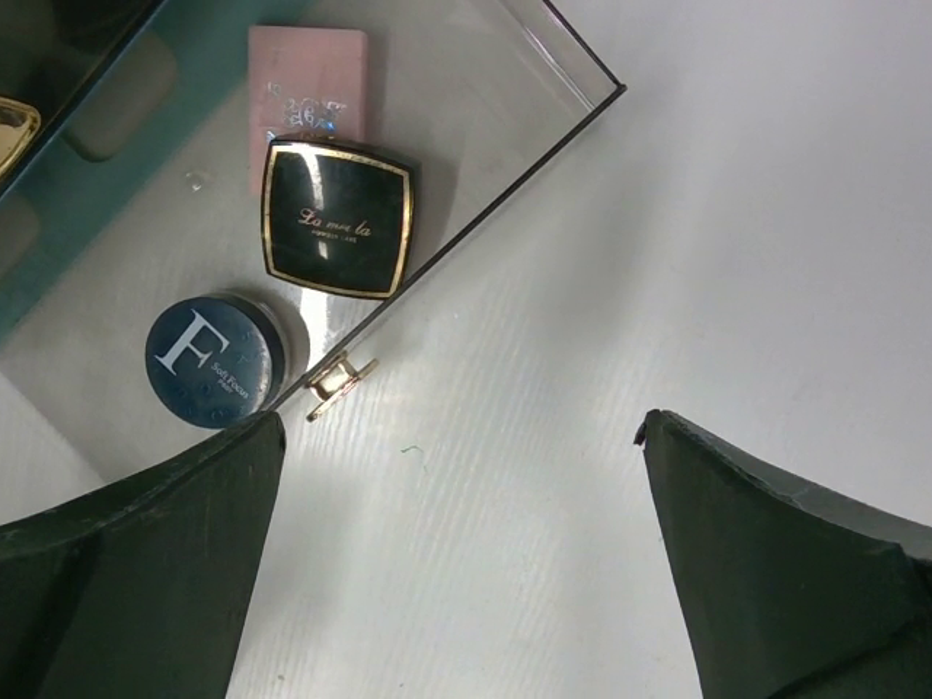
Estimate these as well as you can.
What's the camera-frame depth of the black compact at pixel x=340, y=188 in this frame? 26.2 cm.
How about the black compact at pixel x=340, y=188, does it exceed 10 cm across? No.
